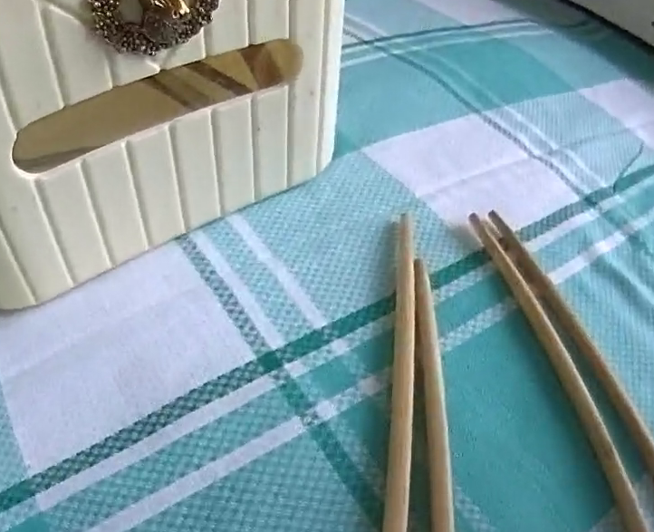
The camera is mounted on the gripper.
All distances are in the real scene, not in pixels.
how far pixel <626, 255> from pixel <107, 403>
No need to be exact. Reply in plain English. Estimated: 21 centimetres.
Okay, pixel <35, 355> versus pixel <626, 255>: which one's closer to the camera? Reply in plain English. pixel <35, 355>
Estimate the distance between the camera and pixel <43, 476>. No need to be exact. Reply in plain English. Maybe 13 centimetres.
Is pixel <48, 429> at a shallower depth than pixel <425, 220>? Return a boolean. true
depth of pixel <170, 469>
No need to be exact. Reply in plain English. Depth: 14 centimetres.
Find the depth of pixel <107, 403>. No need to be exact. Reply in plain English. Looks like 15 centimetres.
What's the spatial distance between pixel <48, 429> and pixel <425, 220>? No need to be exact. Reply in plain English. 16 centimetres or so.
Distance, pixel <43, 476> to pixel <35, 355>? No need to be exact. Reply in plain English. 4 centimetres or so.
